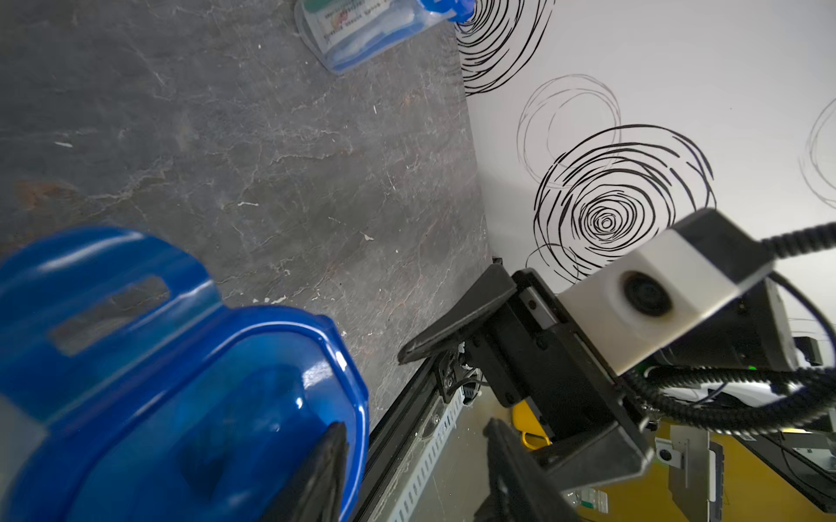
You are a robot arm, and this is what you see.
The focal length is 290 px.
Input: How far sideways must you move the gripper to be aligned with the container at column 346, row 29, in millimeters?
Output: left: 59
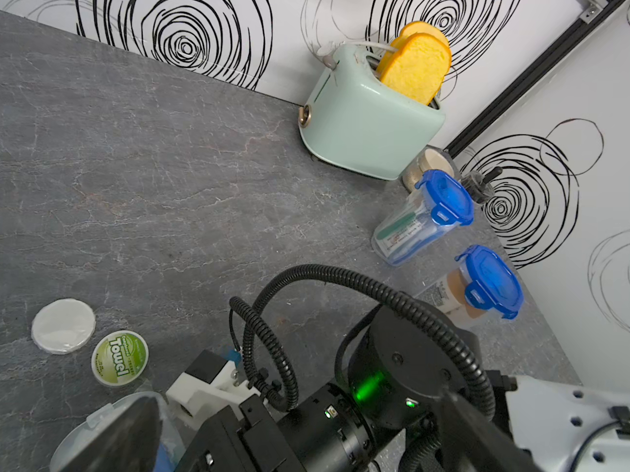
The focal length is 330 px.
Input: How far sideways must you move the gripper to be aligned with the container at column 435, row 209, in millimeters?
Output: right: 191
